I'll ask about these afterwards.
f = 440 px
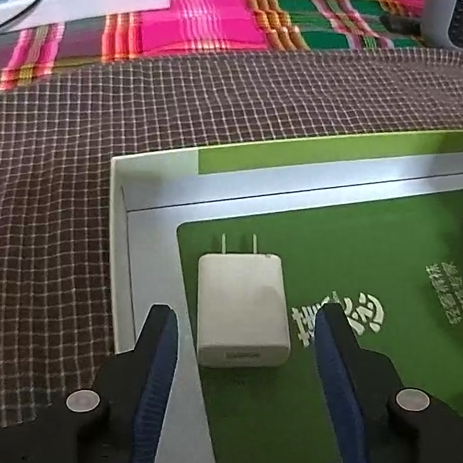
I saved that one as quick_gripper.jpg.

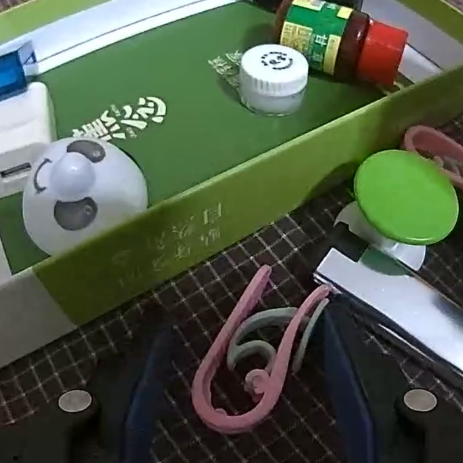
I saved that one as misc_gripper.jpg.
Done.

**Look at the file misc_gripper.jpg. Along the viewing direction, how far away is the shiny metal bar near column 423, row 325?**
11.7 cm

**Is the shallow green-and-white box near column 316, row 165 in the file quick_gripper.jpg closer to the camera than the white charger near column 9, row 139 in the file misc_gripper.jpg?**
no

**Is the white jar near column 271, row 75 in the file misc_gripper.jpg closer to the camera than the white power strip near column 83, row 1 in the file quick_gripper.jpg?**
yes

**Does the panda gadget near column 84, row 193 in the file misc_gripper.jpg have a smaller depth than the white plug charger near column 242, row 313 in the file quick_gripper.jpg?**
yes

